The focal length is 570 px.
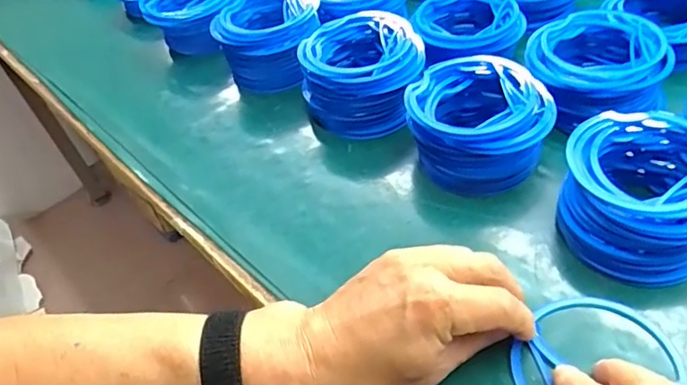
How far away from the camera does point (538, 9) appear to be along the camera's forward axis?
568 mm

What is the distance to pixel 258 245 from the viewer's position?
0.436 m

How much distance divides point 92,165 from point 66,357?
1.403 metres

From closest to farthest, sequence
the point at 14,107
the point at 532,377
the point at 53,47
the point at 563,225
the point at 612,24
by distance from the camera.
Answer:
the point at 532,377 < the point at 563,225 < the point at 612,24 < the point at 53,47 < the point at 14,107

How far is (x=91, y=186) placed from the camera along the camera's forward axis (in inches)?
62.88

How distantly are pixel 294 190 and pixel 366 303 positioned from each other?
0.175 metres

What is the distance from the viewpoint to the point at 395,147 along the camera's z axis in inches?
19.52

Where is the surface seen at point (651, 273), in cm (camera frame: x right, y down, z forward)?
(19.7, 5.2, 36.5)

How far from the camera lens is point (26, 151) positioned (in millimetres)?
1499

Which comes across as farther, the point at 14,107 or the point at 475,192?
the point at 14,107

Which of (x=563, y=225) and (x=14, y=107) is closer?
(x=563, y=225)

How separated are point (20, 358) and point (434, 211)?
0.934 feet

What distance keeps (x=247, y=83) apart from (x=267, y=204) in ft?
0.556

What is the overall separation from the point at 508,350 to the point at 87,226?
1.546 metres

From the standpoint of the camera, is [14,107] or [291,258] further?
[14,107]

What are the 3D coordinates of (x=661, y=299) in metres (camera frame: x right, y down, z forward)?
(0.199, 0.067, 0.357)

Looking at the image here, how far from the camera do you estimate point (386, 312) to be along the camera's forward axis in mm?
303

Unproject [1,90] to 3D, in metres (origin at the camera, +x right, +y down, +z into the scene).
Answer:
(-0.827, -0.246, 1.381)

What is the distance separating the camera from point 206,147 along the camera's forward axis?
20.87 inches

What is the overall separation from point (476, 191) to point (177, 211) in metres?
0.243

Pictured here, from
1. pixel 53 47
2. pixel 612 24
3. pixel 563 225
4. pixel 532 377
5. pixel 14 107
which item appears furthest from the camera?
pixel 14 107

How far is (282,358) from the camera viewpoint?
0.309 metres

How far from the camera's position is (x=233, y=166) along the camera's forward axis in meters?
0.502
